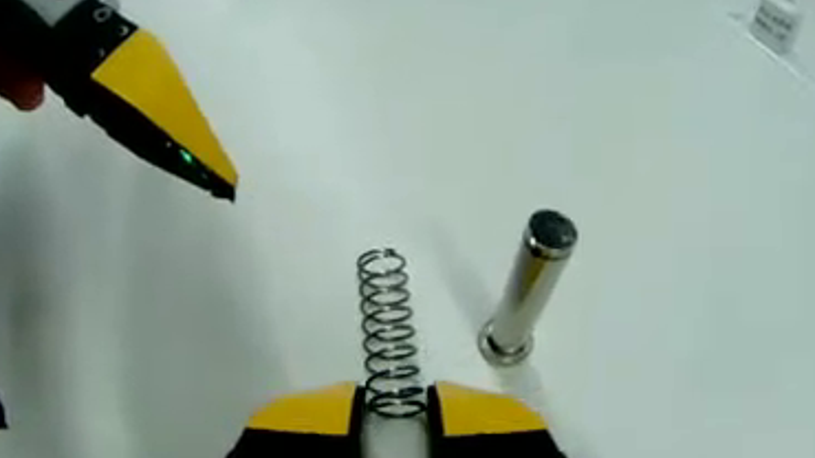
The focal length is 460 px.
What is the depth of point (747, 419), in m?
0.10
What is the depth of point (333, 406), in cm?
8.8
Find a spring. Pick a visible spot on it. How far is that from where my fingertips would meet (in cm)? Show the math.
Where the fingertips would meet: pixel (411, 378), depth ≈ 12.5 cm
Spring: pixel (393, 355), depth ≈ 13.1 cm
Forward = object depth - fingertip depth = 13.1 - 12.5 = 0.6 cm
Right of the fingertips ≈ -0.6 cm
Down from the fingertips ≈ -0.5 cm
Distance = √(forward² + right² + down²) = √(0.6² + (-0.6)² + (-0.5)²) = 1.0 cm
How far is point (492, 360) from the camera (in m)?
0.13
